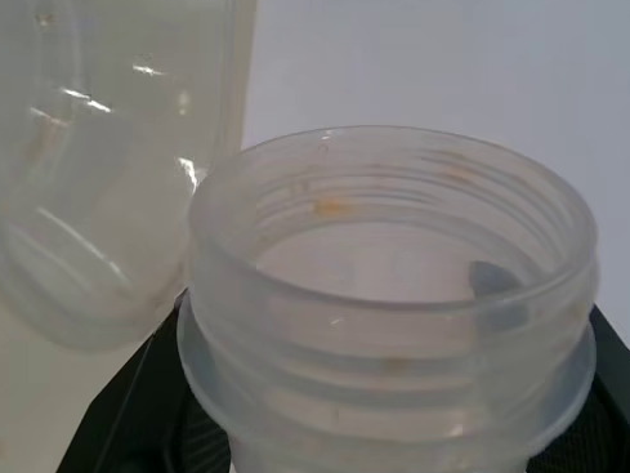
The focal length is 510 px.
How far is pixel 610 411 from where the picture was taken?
0.210 feet

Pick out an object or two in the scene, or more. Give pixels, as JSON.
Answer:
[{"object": "flask", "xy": [391, 304]}]

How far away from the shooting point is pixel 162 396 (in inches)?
2.58

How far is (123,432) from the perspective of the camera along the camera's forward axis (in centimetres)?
6.3

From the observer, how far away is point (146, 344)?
0.071 metres

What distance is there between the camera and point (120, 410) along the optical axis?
65mm

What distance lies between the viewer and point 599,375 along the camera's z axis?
0.220ft

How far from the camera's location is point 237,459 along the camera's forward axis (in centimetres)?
7.2

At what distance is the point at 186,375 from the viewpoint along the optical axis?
0.067 metres
